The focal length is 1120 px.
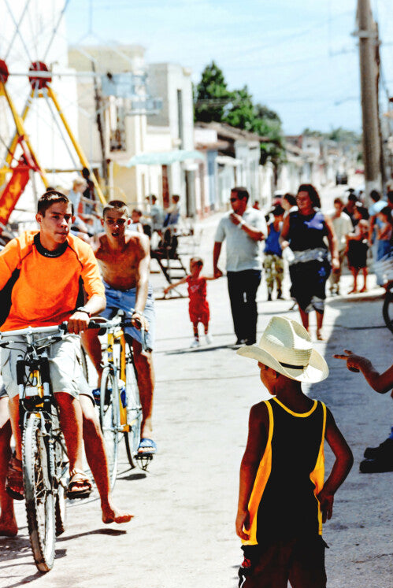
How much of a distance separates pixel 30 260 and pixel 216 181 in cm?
5977

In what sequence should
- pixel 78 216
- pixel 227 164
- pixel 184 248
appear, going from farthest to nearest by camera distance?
1. pixel 227 164
2. pixel 184 248
3. pixel 78 216

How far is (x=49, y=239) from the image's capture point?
579 centimetres

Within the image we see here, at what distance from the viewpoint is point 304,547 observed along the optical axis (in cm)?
376

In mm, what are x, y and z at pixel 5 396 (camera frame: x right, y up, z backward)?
(-991, -530, -5806)

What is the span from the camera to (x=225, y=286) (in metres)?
20.9

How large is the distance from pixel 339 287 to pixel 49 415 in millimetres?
13646

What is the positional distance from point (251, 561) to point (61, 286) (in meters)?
2.44

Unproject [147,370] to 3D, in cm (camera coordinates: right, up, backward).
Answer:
(-32, -50, -734)

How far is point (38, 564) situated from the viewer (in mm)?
5237

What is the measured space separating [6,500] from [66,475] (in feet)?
1.13

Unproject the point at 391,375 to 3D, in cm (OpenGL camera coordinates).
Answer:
(78, -33, -451)

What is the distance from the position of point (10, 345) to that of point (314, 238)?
6.80 meters

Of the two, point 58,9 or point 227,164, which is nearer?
point 58,9

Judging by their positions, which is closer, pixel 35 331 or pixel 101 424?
pixel 35 331

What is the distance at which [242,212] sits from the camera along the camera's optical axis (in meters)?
12.2

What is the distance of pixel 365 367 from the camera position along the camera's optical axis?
4465 millimetres

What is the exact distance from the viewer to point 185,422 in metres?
8.54

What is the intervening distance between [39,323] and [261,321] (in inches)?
358

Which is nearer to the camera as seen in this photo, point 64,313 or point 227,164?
point 64,313

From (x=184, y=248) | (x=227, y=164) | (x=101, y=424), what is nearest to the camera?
(x=101, y=424)

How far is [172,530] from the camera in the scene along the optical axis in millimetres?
5840

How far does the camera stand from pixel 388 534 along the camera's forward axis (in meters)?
5.54
